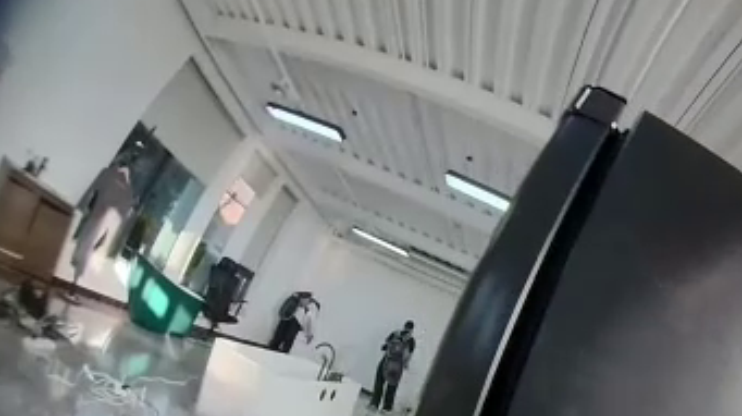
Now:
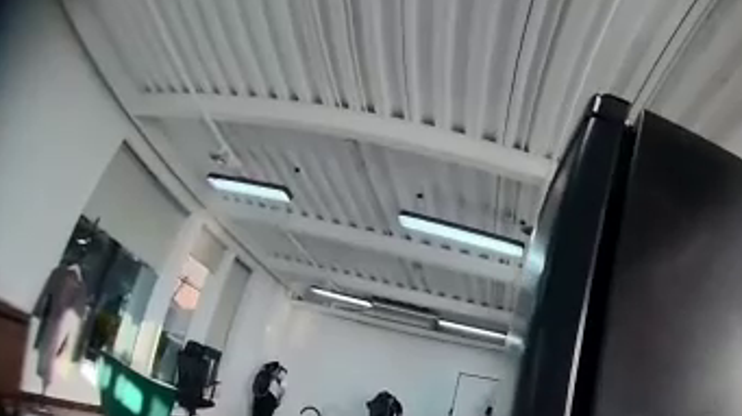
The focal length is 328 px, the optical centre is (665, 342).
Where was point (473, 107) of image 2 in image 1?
[533, 80]
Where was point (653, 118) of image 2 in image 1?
[654, 125]
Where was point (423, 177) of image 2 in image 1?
[475, 141]
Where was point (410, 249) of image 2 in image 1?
[453, 208]
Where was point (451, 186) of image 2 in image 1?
[501, 154]
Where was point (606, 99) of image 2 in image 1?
[599, 96]
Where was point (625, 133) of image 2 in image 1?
[610, 136]
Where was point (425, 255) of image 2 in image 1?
[466, 217]
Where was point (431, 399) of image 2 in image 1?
hidden
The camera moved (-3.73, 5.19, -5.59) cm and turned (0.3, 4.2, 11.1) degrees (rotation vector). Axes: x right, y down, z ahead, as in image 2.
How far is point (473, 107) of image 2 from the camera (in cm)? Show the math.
Same point in image 1: (533, 80)
Lens distortion: too large to triangulate
Depth by eye ≈ 177.5 cm
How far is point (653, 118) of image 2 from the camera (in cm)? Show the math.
Same point in image 1: (654, 125)
Lens distortion: too large to triangulate
Depth by eye ≈ 23.6 cm
